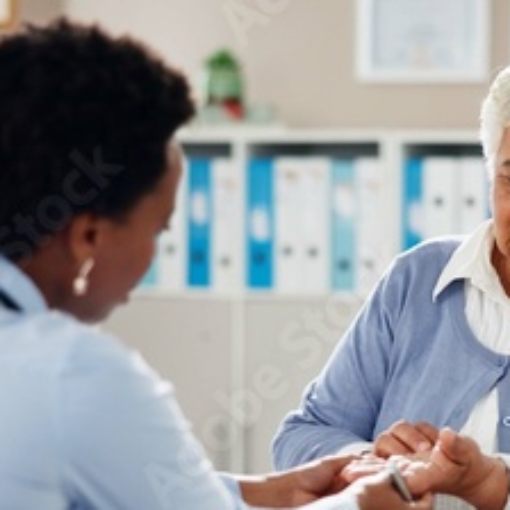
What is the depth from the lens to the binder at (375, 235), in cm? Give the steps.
Edge pixels: (373, 158), (370, 291)
Physical size across the line of sight ≈ 39.1 cm
Size in the image = √((373 - 370)² + (291 - 158)²) = 133 px
Focal length ≈ 1800 px
Distance from the camera = focal length · physical size / size in the image = 1800 · 39.1 / 133 = 529.2 cm
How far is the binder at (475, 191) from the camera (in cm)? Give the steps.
Edge pixels: (469, 157), (469, 232)
Physical size across the line of sight ≈ 21.7 cm
Size in the image = 232 - 157 = 75 px
Distance from the camera = focal length · physical size / size in the image = 1800 · 21.7 / 75 = 520.8 cm
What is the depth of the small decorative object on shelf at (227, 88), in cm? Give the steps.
Edge pixels: (226, 49), (227, 116)
Physical size across the line of sight ≈ 20.9 cm
Size in the image = √((227 - 226)² + (116 - 49)²) = 67 px
Distance from the camera = focal length · physical size / size in the image = 1800 · 20.9 / 67 = 561.5 cm
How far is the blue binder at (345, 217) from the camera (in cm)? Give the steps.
Edge pixels: (343, 159), (343, 291)
Physical size across the line of sight ≈ 39.1 cm
Size in the image = 291 - 159 = 132 px
Distance from the camera = focal length · physical size / size in the image = 1800 · 39.1 / 132 = 533.2 cm
